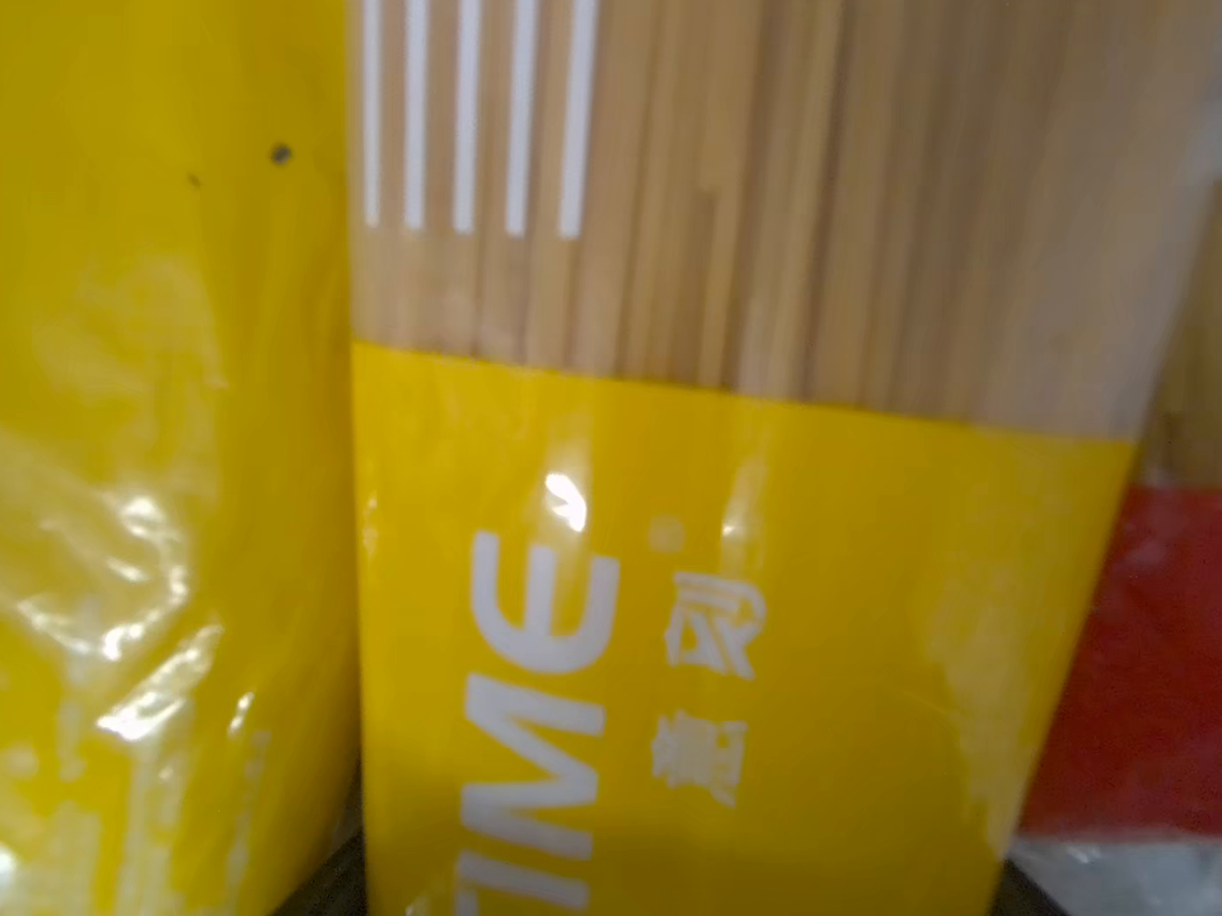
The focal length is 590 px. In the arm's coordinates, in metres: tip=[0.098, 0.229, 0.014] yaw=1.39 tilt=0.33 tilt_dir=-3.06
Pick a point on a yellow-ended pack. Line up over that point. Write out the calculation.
Yellow-ended pack: at (95, 628)
Going straight down, the gripper lands at: (657, 850)
Error right in the picture ≈ -0.062 m
Error up in the picture ≈ 0.041 m
Picture right, in the arm's axes = (cos(yaw), sin(yaw)) = (cos(1.39), sin(1.39)) = (0.180, 0.984)
Picture up, in the arm's axes = (-sin(yaw), cos(yaw)) = (-0.984, 0.180)
Move = error right · picture right + error up · picture up = -0.062 · (0.180, 0.984) + 0.041 · (-0.984, 0.180) = (-0.052, -0.054) m
Goal = tip + move = (0.098, 0.229) + (-0.052, -0.054) = (0.046, 0.175) m
Distance to move = √((-0.052)² + (-0.054)²) = 0.075 m
Lined up already (within 0.02 m)? 0.075 ≥ 0.02, so no
